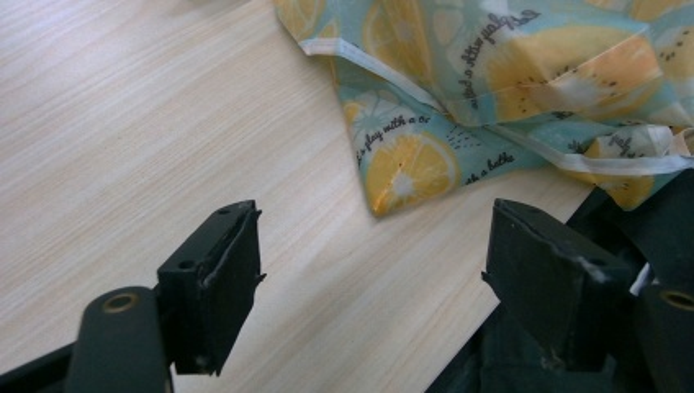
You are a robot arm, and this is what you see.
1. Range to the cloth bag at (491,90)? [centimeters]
approx. 13.1 cm
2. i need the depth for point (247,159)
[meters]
approx. 0.178 m
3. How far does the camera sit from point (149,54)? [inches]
approx. 7.9 in
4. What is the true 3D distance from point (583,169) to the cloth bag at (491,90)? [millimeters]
approx. 65 mm
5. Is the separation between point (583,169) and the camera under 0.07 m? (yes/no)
no
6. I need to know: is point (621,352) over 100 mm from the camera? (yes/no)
no
